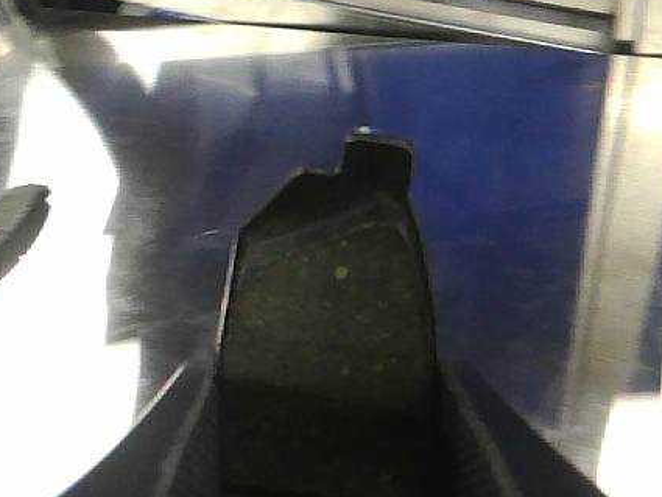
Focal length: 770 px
Of pixel (x=273, y=234) and pixel (x=489, y=225), the more distant from the viewpoint is pixel (x=489, y=225).
Of pixel (x=187, y=352) and pixel (x=253, y=178), the more distant from the viewpoint is pixel (x=253, y=178).
Of pixel (x=55, y=80) and pixel (x=21, y=385), the more distant from the viewpoint is pixel (x=55, y=80).
The z-distance from the camera to pixel (x=438, y=147) is 21.6 inches.
The distance of pixel (x=438, y=147) from pixel (x=55, y=80) is about 13.5 inches.
